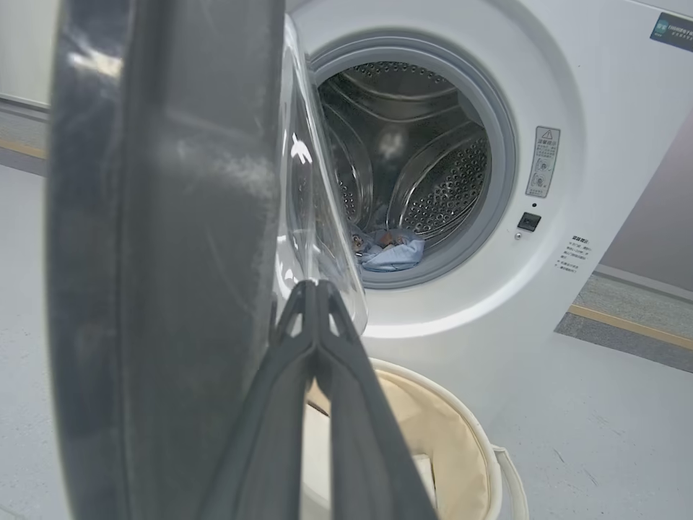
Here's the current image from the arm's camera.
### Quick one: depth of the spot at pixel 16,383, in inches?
The spot at pixel 16,383 sits about 24.3in away.

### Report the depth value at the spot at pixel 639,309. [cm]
Approximately 117.6cm.

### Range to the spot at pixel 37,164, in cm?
132.3cm or so.

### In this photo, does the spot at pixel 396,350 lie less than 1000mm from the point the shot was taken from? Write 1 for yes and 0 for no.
1

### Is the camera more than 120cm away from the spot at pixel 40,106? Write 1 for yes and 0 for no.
1

